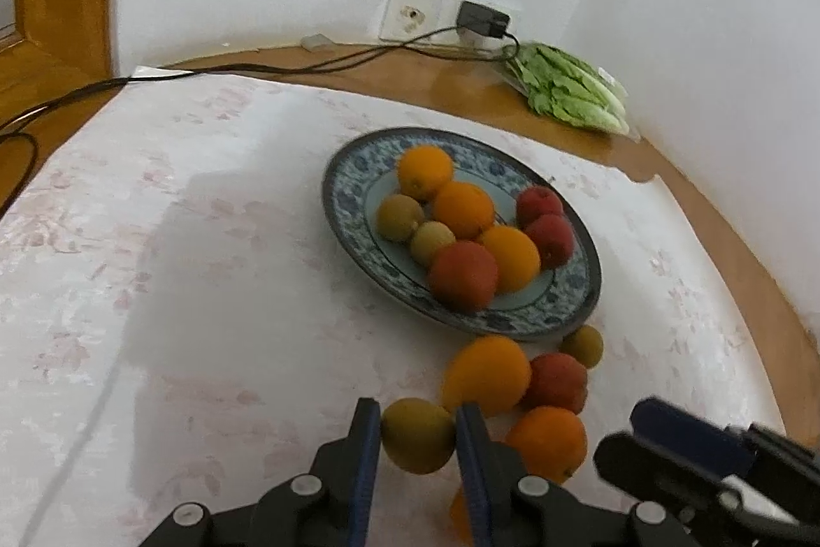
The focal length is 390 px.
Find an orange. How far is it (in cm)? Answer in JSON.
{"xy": [517, 256], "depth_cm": 18.7}
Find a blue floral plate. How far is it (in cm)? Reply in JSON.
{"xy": [555, 305], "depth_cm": 20.9}
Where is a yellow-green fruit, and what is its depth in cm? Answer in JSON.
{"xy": [417, 428], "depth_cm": 11.8}
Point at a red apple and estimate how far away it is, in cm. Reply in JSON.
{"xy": [538, 201], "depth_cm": 22.9}
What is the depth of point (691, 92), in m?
0.464
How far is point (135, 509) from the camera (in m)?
0.100
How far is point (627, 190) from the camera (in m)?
0.361
